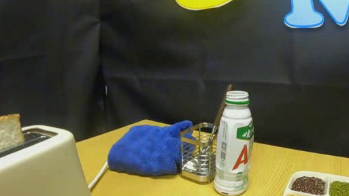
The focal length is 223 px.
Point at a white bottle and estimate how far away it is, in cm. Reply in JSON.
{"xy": [235, 144], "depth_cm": 34.1}
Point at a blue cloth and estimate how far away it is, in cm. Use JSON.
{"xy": [150, 148], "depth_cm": 47.1}
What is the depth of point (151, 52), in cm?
84.0
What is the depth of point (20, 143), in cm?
25.9
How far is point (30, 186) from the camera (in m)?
0.200
